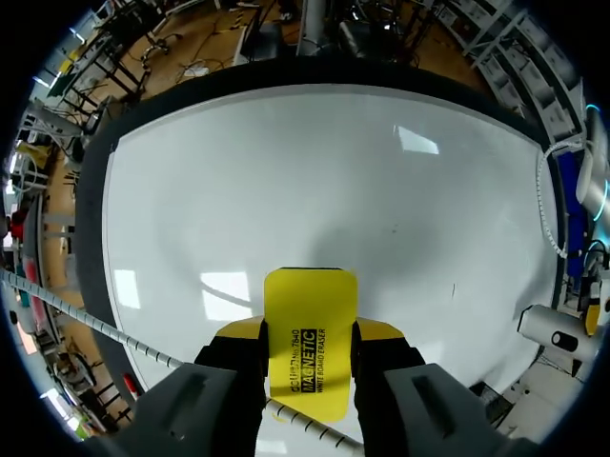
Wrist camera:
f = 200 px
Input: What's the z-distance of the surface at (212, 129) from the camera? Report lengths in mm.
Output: About 177 millimeters.
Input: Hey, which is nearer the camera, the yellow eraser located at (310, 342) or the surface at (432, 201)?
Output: The yellow eraser located at (310, 342).
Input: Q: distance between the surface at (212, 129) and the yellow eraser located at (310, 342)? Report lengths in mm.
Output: About 216 millimeters.
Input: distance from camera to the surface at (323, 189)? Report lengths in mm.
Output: About 177 millimeters.
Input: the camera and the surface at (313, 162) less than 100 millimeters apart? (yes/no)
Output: No.
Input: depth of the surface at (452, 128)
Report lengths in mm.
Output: About 181 millimeters.
